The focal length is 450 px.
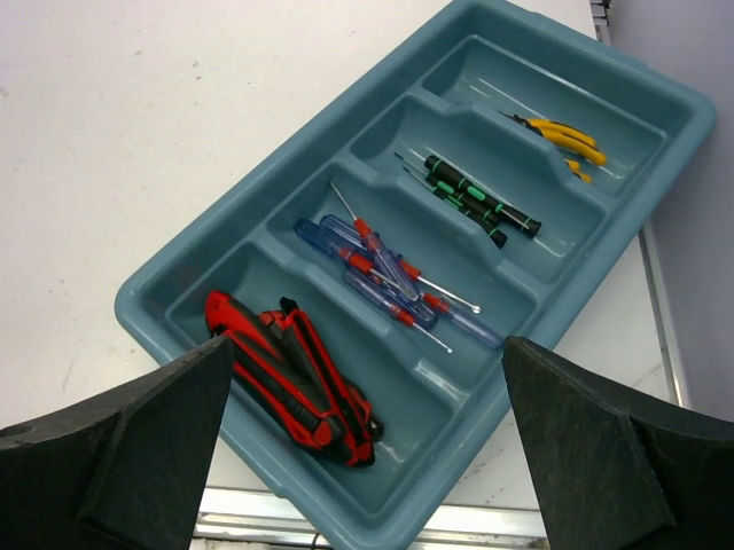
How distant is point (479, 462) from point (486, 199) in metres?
0.250

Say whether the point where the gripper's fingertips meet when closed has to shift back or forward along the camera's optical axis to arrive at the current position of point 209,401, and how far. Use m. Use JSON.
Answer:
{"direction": "back", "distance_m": 0.022}

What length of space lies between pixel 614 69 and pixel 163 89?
1.763ft

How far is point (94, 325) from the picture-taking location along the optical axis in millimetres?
454

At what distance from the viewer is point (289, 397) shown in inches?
14.11

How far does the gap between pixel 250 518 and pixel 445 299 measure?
25.7 centimetres

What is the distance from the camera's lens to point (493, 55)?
20.40 inches

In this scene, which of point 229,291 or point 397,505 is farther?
point 229,291

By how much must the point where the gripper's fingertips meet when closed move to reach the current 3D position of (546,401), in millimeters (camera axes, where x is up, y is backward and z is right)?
(-8, 36, 46)

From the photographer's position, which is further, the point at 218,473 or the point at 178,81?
the point at 178,81

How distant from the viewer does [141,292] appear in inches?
14.52

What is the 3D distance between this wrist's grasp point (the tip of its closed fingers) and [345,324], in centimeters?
24.2

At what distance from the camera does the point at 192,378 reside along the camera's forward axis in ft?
0.379

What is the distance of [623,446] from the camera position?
0.258 ft

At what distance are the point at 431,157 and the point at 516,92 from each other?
0.442 feet

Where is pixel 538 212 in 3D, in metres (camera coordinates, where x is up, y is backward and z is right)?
(0.067, -0.457, 0.168)

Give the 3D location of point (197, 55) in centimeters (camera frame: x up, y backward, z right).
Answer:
(30.5, -61.2, -23.9)

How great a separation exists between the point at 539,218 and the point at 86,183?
515 mm

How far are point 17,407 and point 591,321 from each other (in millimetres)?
557

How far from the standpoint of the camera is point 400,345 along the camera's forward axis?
0.363 m

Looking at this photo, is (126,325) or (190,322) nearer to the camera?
(126,325)

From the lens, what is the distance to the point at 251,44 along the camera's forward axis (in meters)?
0.616

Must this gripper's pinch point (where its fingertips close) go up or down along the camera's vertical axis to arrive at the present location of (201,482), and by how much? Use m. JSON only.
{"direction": "down", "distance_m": 0.032}

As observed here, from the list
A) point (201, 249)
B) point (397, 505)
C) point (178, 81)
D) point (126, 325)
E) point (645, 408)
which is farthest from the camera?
point (178, 81)

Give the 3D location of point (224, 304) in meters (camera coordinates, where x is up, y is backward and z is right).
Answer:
(-0.024, -0.414, -0.136)

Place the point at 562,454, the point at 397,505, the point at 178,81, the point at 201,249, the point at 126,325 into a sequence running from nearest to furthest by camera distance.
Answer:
the point at 562,454 → the point at 397,505 → the point at 126,325 → the point at 201,249 → the point at 178,81

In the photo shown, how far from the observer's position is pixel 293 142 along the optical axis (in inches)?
16.72
